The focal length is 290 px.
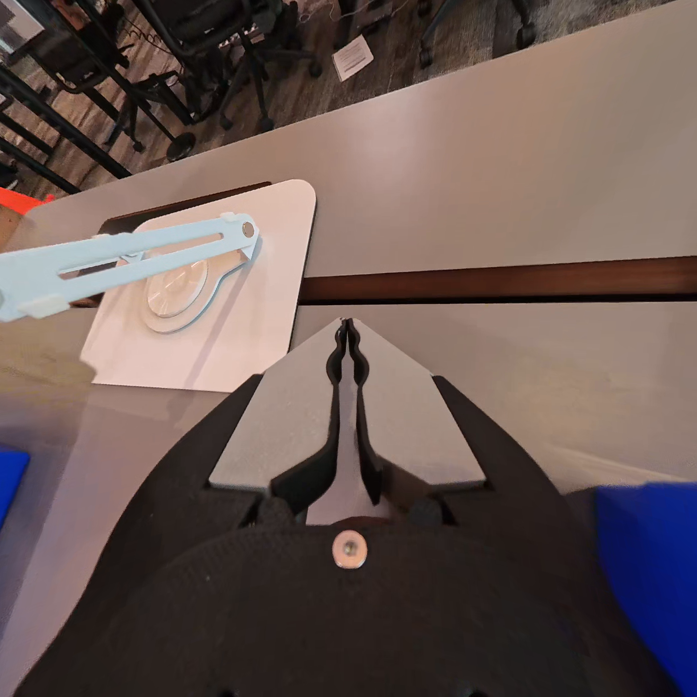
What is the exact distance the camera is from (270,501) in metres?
0.060

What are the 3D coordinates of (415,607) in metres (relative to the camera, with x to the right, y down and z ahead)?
(0.010, 0.038, 0.043)

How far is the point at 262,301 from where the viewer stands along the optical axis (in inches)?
7.88

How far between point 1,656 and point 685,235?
0.456m

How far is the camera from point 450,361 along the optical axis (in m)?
0.143

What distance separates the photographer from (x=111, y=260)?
136mm

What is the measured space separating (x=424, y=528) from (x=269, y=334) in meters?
0.157

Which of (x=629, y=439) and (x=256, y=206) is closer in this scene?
(x=629, y=439)

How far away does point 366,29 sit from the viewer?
5.064 ft

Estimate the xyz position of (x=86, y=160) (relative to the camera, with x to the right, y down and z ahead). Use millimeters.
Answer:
(-2270, -1626, 2531)

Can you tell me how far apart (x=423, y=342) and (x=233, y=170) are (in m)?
0.250

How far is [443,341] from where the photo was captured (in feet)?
0.484

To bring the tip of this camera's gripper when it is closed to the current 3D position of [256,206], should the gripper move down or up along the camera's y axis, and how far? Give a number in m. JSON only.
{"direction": "up", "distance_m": 0.100}

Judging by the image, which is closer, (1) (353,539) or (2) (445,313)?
(1) (353,539)

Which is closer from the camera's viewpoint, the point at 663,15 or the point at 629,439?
the point at 629,439

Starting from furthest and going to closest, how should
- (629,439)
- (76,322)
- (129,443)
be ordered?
(76,322) > (129,443) > (629,439)

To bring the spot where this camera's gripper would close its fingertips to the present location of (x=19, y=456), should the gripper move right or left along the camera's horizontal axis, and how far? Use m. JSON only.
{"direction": "left", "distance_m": 0.276}

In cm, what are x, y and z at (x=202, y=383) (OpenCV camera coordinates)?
(-9.9, 2.4, 19.8)

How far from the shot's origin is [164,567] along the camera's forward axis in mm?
47

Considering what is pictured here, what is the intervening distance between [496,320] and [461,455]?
92mm

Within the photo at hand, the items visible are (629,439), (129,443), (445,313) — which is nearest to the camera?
(629,439)

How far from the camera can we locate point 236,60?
201.0 centimetres

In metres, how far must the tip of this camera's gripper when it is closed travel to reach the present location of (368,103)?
0.195

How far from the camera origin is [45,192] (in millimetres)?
2720

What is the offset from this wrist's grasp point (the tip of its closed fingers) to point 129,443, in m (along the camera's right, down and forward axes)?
(-0.159, 0.084, 0.060)

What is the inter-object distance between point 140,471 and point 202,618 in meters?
0.203

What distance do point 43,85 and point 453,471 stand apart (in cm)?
662.9
